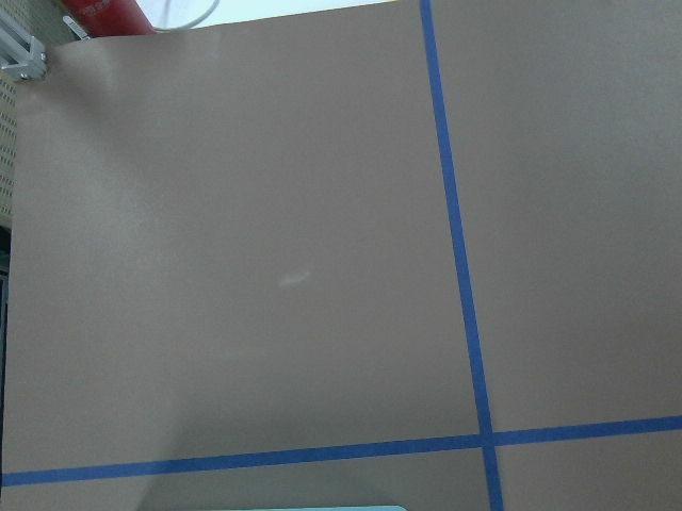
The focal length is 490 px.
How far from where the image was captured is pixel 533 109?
44.4cm

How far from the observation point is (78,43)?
0.49 m

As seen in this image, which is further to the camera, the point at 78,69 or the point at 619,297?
the point at 78,69

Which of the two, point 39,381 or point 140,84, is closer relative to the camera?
point 39,381

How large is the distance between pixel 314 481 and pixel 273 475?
1.34 inches

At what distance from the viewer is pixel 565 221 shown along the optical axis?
421mm

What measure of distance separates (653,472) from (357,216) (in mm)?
307

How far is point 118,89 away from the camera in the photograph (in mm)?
482

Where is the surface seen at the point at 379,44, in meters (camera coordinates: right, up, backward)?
(0.037, 0.203, -0.469)

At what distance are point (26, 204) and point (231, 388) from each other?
26.4cm

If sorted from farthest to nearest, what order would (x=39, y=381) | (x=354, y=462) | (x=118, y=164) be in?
(x=118, y=164) → (x=39, y=381) → (x=354, y=462)

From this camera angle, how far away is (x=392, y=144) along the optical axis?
44.7 cm

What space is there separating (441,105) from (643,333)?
25.6cm

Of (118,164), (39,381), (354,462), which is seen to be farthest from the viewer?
(118,164)

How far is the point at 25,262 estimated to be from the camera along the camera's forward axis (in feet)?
1.49

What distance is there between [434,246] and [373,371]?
0.12 metres

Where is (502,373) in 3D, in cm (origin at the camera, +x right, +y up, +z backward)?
(13.0, -9.3, -39.9)

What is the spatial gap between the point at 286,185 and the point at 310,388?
0.587 feet

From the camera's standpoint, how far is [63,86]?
19.18 inches

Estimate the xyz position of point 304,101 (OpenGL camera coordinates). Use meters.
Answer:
(-0.034, 0.146, -0.463)

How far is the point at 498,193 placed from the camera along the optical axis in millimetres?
430

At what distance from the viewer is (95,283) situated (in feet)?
1.45
